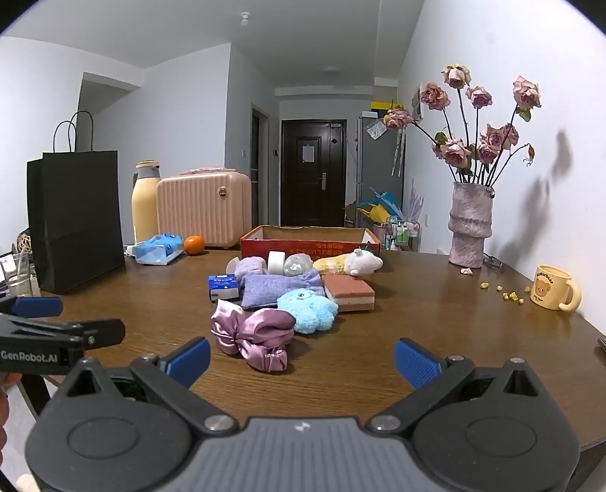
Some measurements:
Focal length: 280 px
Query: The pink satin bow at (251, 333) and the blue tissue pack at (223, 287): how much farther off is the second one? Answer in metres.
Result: 0.183 m.
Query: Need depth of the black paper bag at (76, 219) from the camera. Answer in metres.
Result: 0.518 m.
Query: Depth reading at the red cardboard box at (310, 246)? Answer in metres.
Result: 0.654 m.
